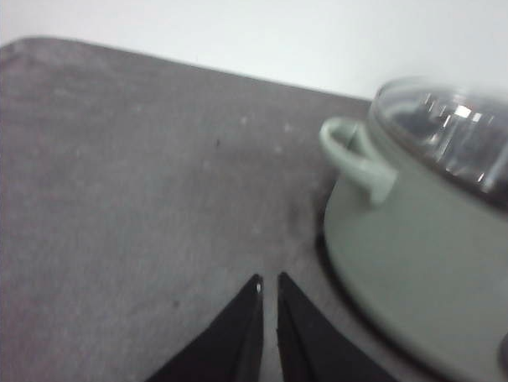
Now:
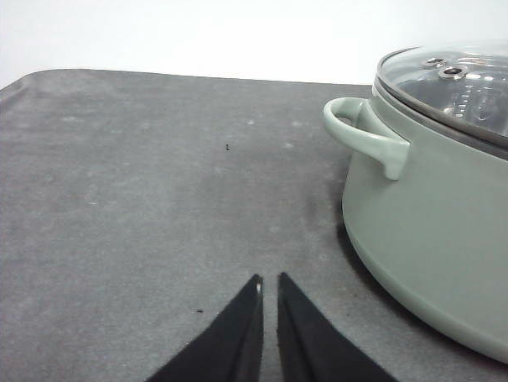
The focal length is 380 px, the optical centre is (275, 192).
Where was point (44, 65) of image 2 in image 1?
[40, 31]
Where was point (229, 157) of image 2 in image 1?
[218, 153]
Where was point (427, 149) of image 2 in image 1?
[412, 180]
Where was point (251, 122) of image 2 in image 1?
[243, 120]
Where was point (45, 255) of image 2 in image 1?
[26, 230]
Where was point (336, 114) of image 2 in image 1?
[332, 134]
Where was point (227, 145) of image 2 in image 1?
[218, 141]
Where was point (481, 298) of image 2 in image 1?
[441, 323]
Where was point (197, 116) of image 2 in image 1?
[191, 106]
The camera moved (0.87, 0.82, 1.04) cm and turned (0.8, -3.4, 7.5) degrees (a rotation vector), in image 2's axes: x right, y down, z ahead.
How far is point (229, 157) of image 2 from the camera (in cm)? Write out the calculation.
Same point in image 1: (218, 153)
Lens distortion: small
Without the rotation = (218, 153) rotated by (-0.8, 3.4, -7.5) degrees = (237, 165)
Disparity in x = 237 − 229 = 8 px, too small to triangulate
Estimated depth ≈ 44.6 cm
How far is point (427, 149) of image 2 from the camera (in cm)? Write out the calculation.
Same point in image 1: (412, 180)
Lens distortion: small
Without the rotation = (412, 180) rotated by (-0.8, 3.4, -7.5) degrees = (435, 165)
Disparity in y = 165 − 149 = 16 px
Pixels from centre = 165 − 192 = -27 px
Depth = (focal length × move down − pixels from centre × move ahead) / disparity = (380 × 0.82 − (-27) × 1.04) / 16 = (311.6 − (-28.08)) / 16 = 339.68 / 16 = 21.2 cm
